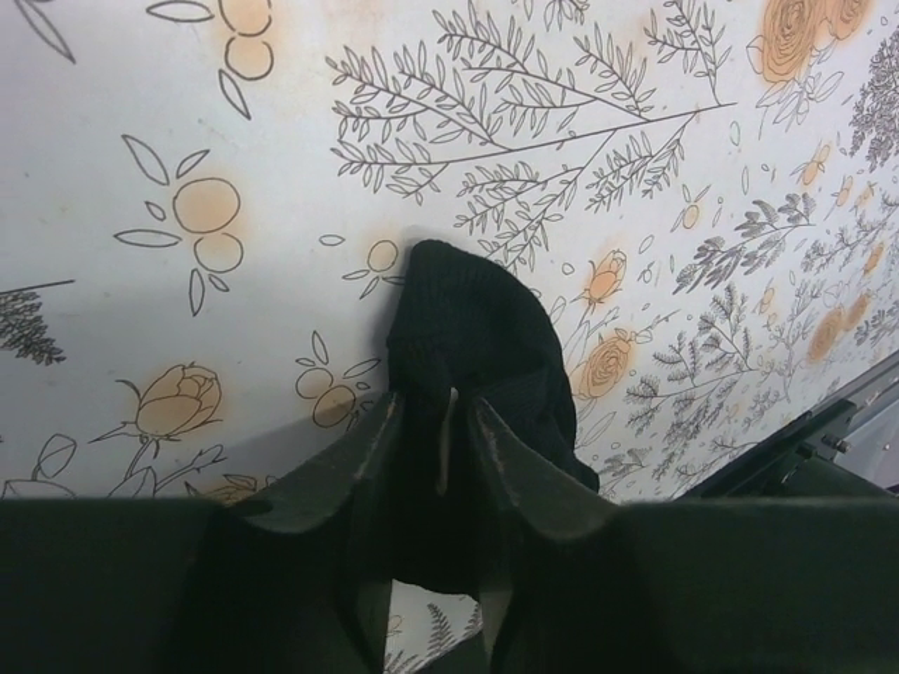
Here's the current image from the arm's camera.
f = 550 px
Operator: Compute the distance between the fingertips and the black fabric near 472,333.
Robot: 0.023m
